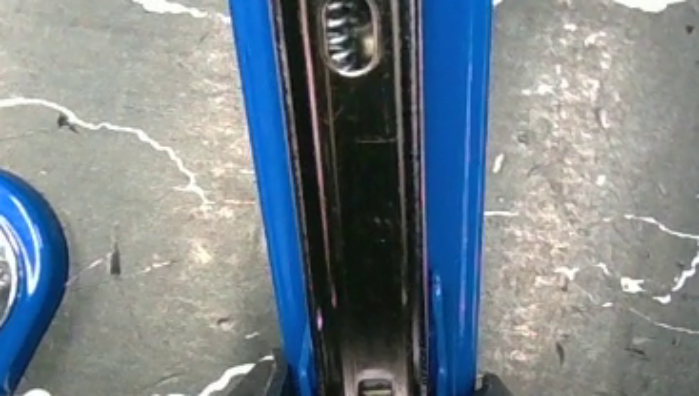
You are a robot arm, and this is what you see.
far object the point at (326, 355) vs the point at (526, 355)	the point at (526, 355)
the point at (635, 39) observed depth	0.165 metres
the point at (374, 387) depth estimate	0.115 metres
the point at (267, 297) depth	0.161 metres
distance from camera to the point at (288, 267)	0.115 metres
